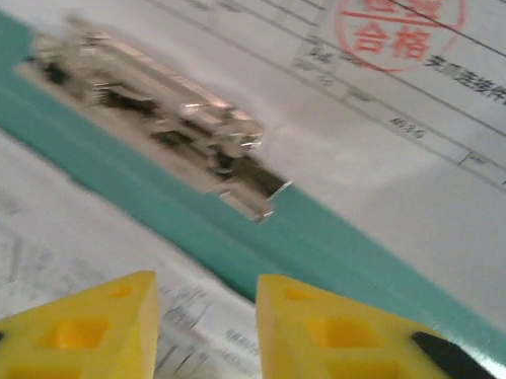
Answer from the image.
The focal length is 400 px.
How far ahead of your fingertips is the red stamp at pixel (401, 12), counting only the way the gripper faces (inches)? 0.9 in along the approach axis.
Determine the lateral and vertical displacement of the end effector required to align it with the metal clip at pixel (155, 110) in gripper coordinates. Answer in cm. The gripper should go 1.7 cm left and 2.6 cm up.
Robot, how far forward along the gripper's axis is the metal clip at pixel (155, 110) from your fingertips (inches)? 2.1 in in the pointing direction.
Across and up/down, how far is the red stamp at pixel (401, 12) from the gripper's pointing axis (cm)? To center the red stamp at pixel (401, 12) on the tool axis, the gripper moves 4.3 cm right and 6.0 cm up.
